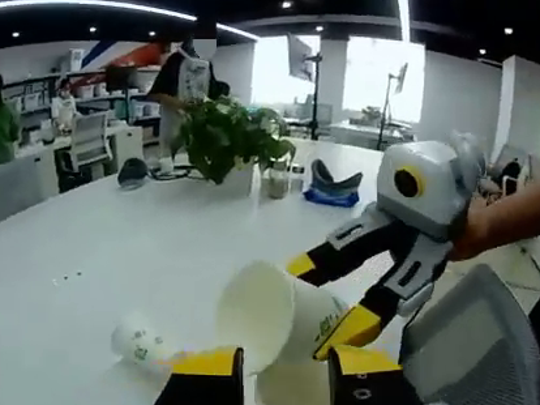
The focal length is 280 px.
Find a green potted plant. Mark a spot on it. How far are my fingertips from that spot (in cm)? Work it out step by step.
Where the fingertips would meet: at (278, 323), depth ~ 12.4 cm
Green potted plant: at (223, 136), depth ~ 76.3 cm
Forward = object depth - fingertip depth = 76.3 - 12.4 = 63.9 cm
Right of the fingertips ~ -17.2 cm
Down from the fingertips ~ -28.2 cm
Total distance = sqrt(forward**2 + right**2 + down**2) = sqrt(63.9**2 + (-17.2)**2 + (-28.2)**2) = 71.9 cm
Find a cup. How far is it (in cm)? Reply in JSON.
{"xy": [273, 315], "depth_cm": 15.5}
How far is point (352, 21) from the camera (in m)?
4.149
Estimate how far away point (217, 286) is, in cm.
48.7
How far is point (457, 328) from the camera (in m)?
0.315
